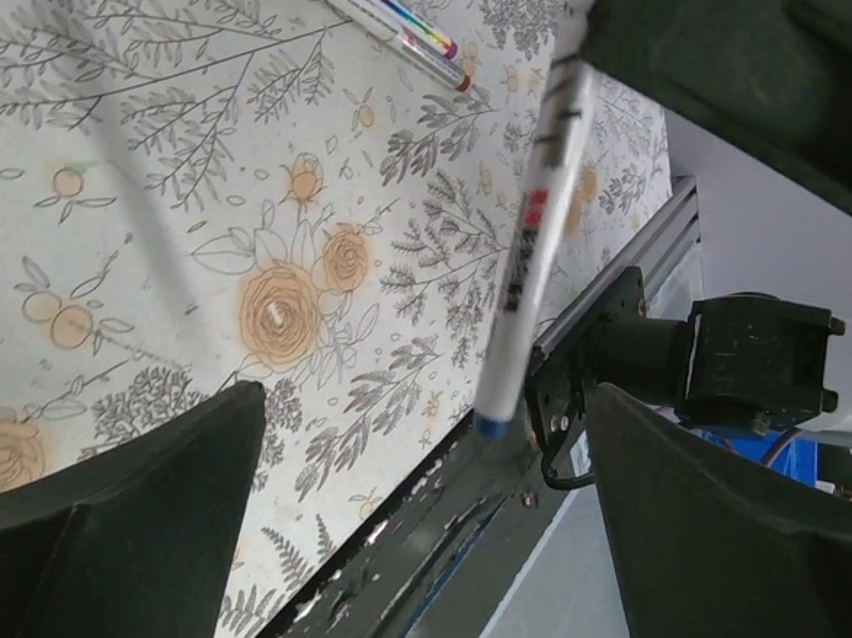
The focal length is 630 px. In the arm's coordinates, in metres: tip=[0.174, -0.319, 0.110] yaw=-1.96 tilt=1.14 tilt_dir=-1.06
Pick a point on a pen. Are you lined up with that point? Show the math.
Pen: pixel (566, 111)
Going straight down, the gripper lands at: (179, 356)
Offset right in the image ≈ -0.009 m (as if seen from straight overhead; perspective puts the point's pixel right of the landing spot)
Offset up in the image ≈ 0.059 m
Image right, in the arm's axes = (cos(yaw), sin(yaw)) = (cos(-1.96), sin(-1.96)) = (-0.379, -0.925)
Image up, in the arm's axes = (-sin(yaw), cos(yaw)) = (0.925, -0.379)
Move = offset right × image right + offset up × image up = -0.009 × (-0.379, -0.925) + 0.059 × (0.925, -0.379) = (0.058, -0.014) m
New position = tip + move = (0.174, -0.319) + (0.058, -0.014) = (0.232, -0.333) m
Distance to move = √(0.058² + (-0.014)²) = 0.060 m
Lined up (within 0.02 m)? 0.060 ≥ 0.02, so no
